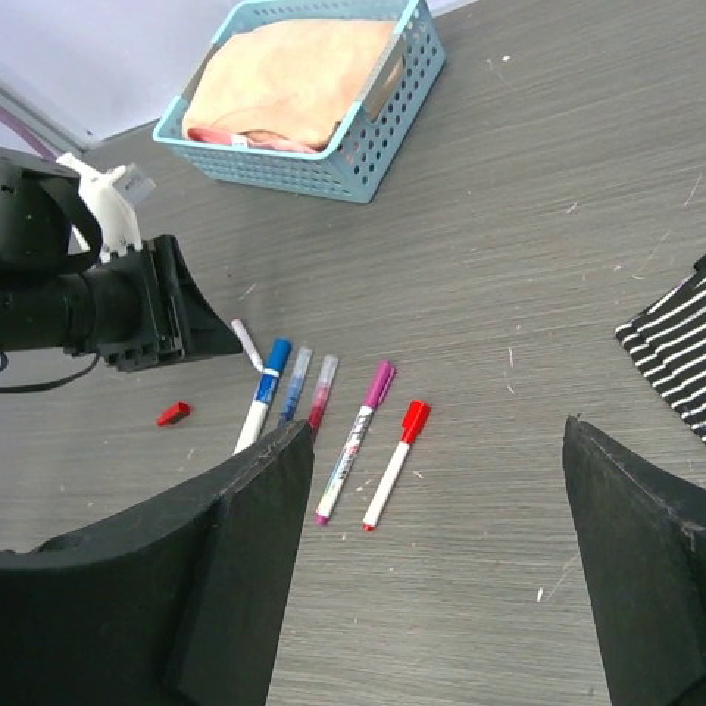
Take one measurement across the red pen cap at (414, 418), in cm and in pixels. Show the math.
Physical size ~ 3.4 cm
Edges: (403, 441), (423, 402)
Size in the image = sqrt((423 - 403)**2 + (441 - 402)**2) = 44 px
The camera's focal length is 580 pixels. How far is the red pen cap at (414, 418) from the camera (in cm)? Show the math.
Distance from the camera = focal length * physical size / size in the image = 580 * 3.4 / 44 = 44.8 cm
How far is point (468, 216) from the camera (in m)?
0.516
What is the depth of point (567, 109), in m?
0.516
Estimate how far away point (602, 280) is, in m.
0.437
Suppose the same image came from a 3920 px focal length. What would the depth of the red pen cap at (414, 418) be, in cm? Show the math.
Distance from the camera = focal length * physical size / size in the image = 3920 * 3.4 / 44 = 302.9 cm
